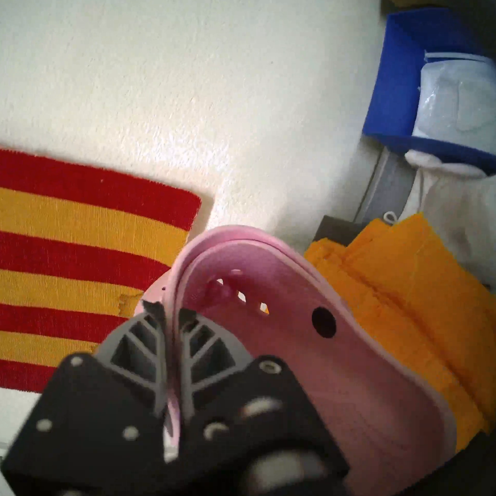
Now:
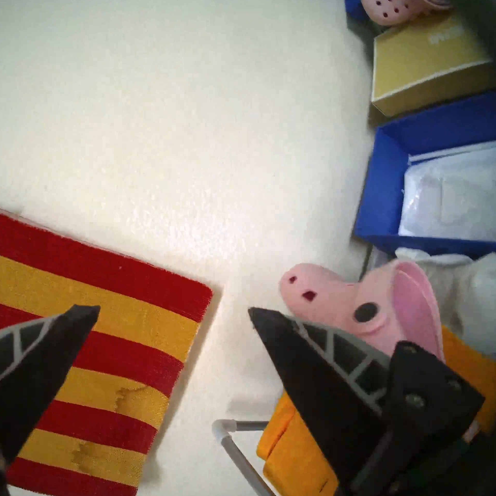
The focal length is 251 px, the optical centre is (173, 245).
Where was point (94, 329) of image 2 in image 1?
[87, 243]
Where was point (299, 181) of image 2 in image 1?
[300, 70]
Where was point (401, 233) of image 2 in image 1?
[415, 134]
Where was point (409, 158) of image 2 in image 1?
[426, 54]
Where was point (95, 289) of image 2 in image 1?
[79, 204]
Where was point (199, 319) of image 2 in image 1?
[188, 228]
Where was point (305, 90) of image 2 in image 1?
out of view
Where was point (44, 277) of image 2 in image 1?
[28, 199]
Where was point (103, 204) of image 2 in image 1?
[73, 115]
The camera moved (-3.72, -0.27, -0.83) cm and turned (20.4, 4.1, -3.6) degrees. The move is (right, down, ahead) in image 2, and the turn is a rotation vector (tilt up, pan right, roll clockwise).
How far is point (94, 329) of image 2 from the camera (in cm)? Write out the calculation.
Match in image 1: (87, 243)
Lens distortion: small
Corrected for the turn = (87, 243) rotated by (-20.4, -4.1, 3.6) degrees = (58, 331)
Parallax in x = 58 - 94 = -36 px
Pixels from centre = 58 - 173 = -115 px
Depth = (focal length * move right - pixels from centre * move ahead) / parallax = (251 * (-3.72) - (-115) * (-0.83)) / (-36) = (-933.72 - 95.45) / (-36) = -1029.17 / (-36) = 28.6 cm
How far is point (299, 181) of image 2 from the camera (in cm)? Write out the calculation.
Match in image 1: (300, 70)
Lens distortion: too large to triangulate
Estimated depth: about 34.3 cm
